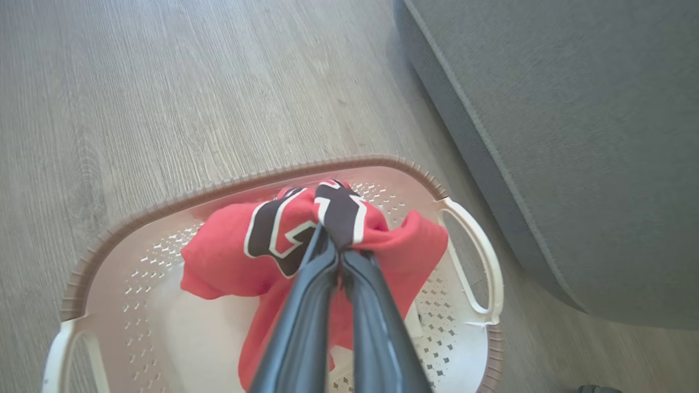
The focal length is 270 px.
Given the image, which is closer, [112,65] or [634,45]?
[634,45]

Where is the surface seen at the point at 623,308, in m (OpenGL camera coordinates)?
(0.281, -0.122, -0.255)

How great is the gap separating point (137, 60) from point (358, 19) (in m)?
0.356

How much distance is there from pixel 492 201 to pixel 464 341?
0.192 metres

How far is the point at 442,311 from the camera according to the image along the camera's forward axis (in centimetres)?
26.9

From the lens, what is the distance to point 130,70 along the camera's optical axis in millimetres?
350

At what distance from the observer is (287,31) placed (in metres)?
0.432

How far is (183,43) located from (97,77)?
0.119 meters

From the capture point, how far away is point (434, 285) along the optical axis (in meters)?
0.273

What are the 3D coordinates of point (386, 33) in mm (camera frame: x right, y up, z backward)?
(73, 284, -486)

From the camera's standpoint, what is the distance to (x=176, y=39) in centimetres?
38.0

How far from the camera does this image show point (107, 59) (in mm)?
346

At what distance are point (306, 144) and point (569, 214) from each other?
0.323 metres

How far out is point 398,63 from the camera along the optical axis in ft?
1.555

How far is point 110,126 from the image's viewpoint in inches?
12.78

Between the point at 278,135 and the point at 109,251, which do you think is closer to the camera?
the point at 109,251

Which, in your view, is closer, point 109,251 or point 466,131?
point 109,251
